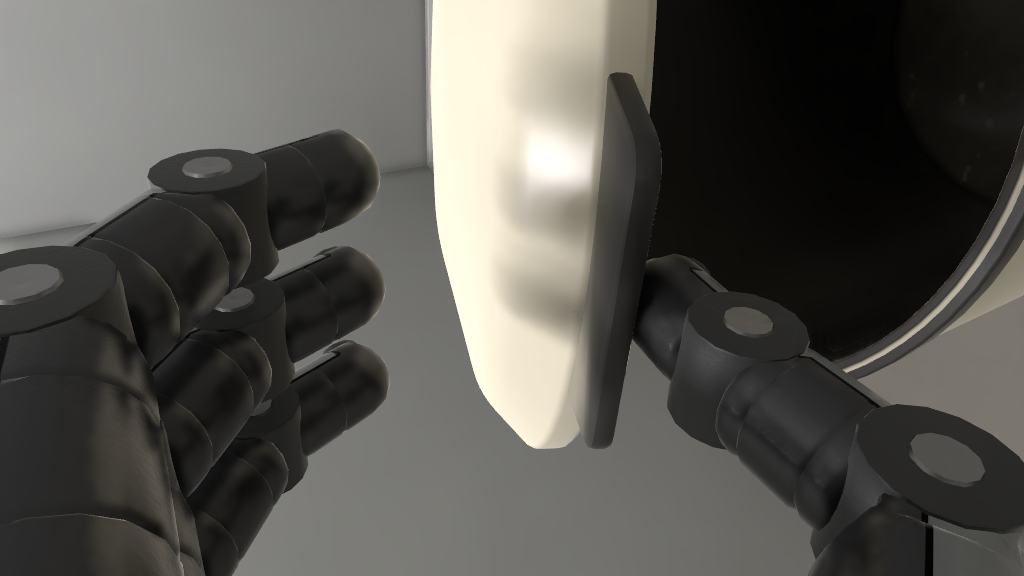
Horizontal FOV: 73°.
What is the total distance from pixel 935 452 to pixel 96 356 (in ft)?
0.318

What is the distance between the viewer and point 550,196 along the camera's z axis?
141 mm

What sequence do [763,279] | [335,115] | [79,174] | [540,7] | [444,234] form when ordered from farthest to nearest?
[335,115] → [79,174] → [763,279] → [444,234] → [540,7]

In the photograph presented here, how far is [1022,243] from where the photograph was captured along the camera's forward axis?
193 mm

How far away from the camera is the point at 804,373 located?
0.101 m

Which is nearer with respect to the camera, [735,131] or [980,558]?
[980,558]

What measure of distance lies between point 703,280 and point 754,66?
0.368 meters

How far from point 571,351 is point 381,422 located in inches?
19.51

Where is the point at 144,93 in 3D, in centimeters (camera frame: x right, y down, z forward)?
(-45.7, -24.2, 85.9)

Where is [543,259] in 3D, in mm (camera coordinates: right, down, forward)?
(7, -6, 149)

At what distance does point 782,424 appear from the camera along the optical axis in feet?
0.323

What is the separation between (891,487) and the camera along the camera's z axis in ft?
0.273

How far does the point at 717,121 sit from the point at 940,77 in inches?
7.44

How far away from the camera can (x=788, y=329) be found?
0.112 meters

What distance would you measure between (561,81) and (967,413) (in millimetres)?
571

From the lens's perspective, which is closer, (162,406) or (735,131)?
(162,406)

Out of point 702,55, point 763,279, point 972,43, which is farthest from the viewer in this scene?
point 972,43

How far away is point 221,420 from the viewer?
98 millimetres

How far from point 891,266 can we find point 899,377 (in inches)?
10.16

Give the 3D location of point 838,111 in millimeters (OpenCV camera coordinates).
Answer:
(228, -123, 483)

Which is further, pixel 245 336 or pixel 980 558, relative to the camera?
pixel 245 336

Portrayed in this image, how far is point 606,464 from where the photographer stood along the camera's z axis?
0.594 meters

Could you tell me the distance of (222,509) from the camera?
0.108 meters
